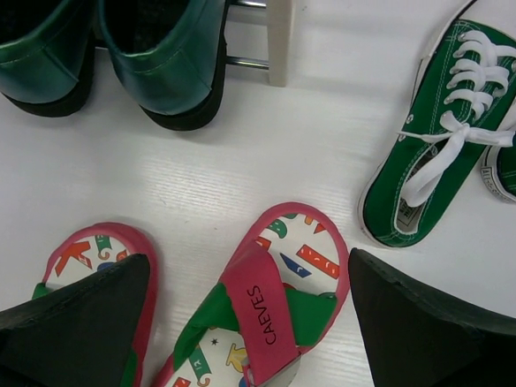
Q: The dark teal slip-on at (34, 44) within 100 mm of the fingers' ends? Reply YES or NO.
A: NO
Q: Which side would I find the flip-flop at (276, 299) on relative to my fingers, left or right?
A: Right for the flip-flop at (276, 299).
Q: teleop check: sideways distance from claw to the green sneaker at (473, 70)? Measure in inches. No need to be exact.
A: 7 in to the right.
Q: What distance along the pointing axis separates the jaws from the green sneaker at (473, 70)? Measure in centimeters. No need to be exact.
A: Around 18 cm to go.
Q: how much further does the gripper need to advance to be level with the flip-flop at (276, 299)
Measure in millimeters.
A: I'd say 36 mm.
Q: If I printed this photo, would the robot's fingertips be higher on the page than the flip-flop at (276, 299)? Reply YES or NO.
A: YES.
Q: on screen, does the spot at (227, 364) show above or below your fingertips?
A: In the camera image, the spot at (227, 364) is below the fingertips.
